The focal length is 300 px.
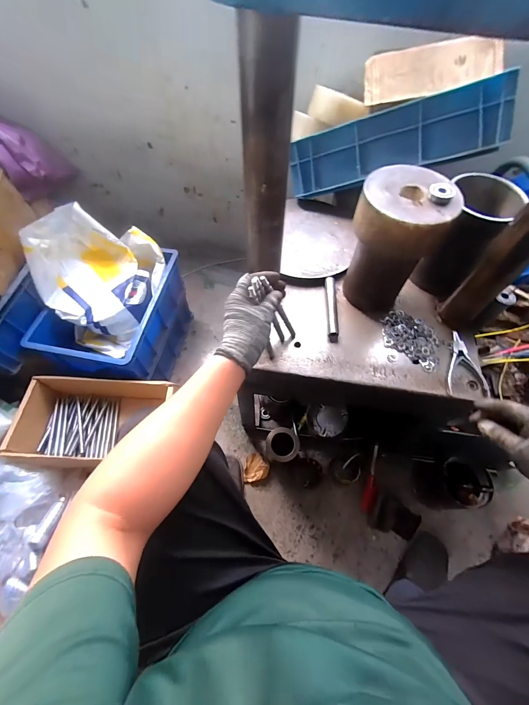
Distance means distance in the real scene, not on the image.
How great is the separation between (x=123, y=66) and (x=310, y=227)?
0.739m

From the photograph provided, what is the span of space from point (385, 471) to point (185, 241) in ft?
3.681

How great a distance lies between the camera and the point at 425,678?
28.5 centimetres

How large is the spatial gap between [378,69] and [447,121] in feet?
0.563

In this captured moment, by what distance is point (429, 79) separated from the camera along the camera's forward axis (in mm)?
585

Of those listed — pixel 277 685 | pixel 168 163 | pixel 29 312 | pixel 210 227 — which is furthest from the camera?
pixel 210 227

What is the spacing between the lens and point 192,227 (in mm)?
1200

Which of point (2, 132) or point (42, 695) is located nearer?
point (42, 695)

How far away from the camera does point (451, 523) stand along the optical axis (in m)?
0.824

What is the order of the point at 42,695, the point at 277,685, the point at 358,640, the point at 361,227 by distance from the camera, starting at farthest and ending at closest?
the point at 361,227
the point at 358,640
the point at 277,685
the point at 42,695

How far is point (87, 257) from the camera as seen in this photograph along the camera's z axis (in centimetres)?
87.7

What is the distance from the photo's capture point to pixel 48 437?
780 mm

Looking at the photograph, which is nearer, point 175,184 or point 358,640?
point 358,640

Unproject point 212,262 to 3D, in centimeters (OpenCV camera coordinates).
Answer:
(-22.6, -39.2, 130.4)

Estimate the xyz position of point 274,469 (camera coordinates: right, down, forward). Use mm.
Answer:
(29, 341, 872)

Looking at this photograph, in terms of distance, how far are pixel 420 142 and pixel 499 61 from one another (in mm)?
176

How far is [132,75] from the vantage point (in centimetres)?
86.2

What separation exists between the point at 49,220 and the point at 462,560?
4.591 feet

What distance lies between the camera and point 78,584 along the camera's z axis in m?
0.245

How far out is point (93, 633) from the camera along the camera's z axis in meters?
0.218

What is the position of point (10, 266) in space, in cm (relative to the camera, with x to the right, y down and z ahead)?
(-59.7, -20.2, 70.3)

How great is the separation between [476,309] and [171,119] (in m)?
1.024
